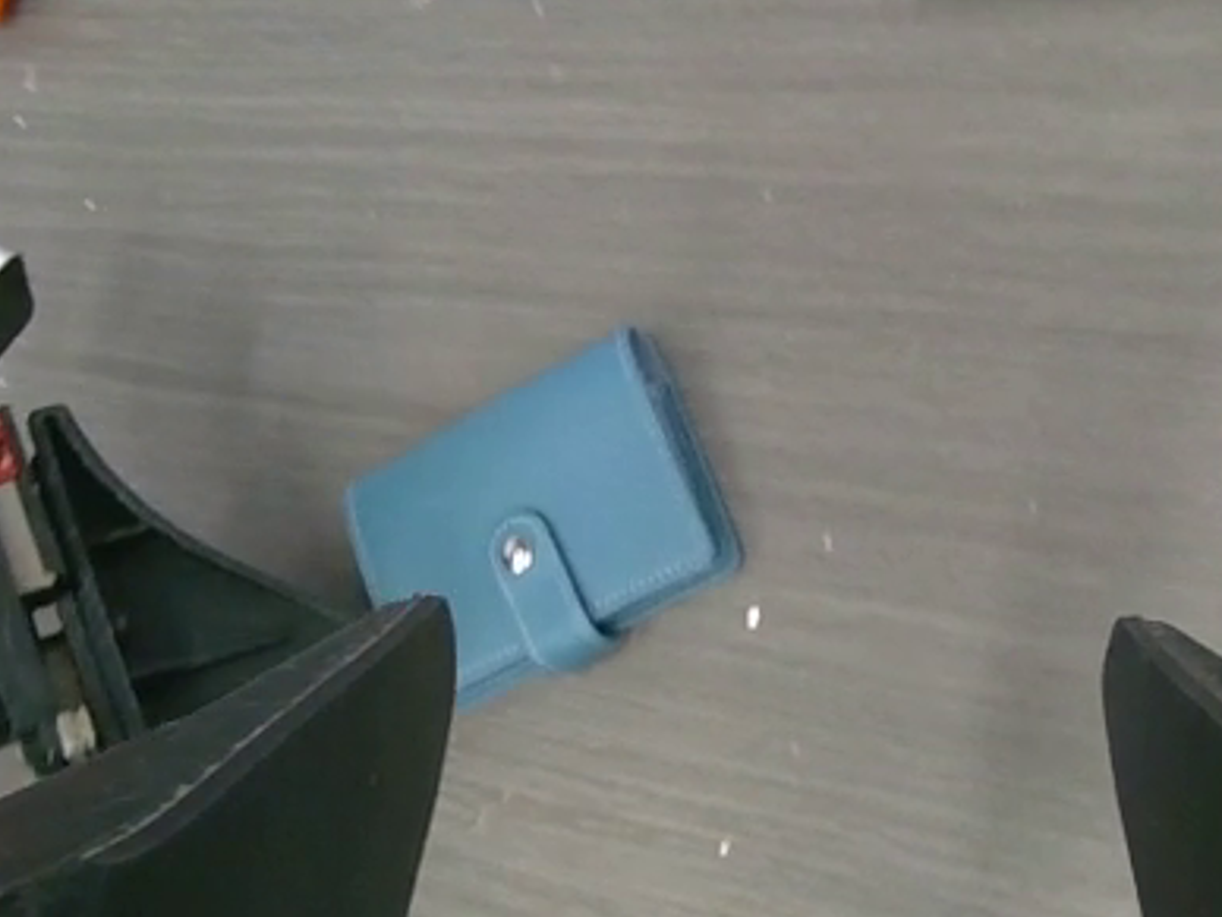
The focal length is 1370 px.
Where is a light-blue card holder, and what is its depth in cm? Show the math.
Pixel: (546, 518)
Opposite edges: (479, 408), (609, 649)
Size in pixels = √((609 − 479)² + (649 − 408)²) = 274 px
Real size ≈ 7.8 cm
Distance from the camera = focal length × real size / size in pixels = 1370 × 7.8 / 274 = 39.0 cm
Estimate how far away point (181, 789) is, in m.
0.094
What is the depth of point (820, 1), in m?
0.395
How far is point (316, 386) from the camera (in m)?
0.442
